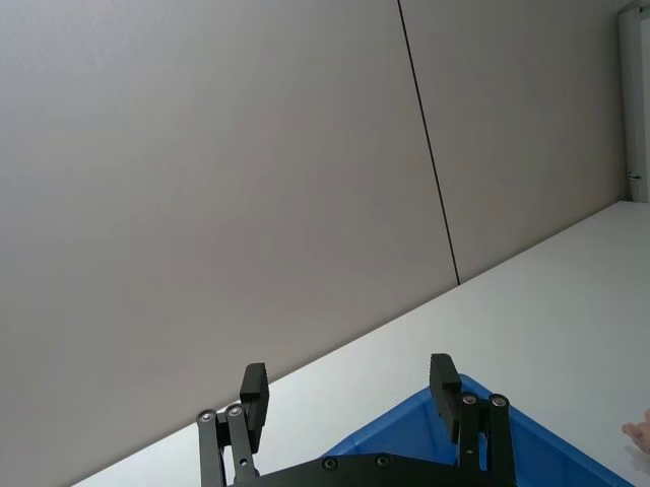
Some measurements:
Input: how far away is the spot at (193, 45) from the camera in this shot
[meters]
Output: 0.477 m.
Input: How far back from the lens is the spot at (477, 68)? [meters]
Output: 0.630 m.
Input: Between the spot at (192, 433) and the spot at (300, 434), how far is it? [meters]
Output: 0.153 m.
